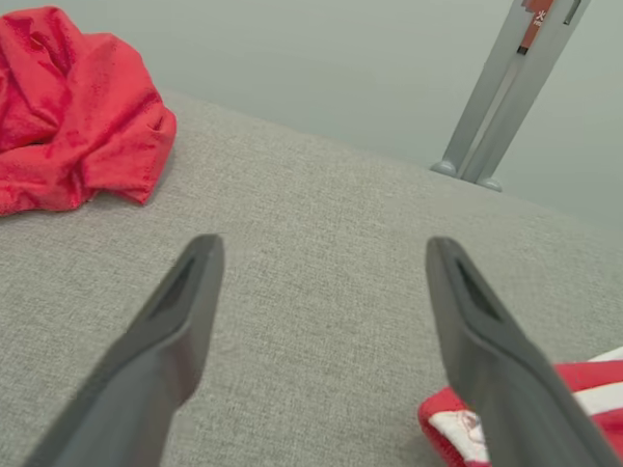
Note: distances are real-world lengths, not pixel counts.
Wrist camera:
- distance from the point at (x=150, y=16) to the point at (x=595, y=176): 26.0 inches
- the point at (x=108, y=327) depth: 8.6 inches
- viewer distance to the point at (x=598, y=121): 26.2 inches
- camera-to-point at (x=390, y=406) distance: 8.7 inches
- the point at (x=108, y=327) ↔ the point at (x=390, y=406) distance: 5.0 inches
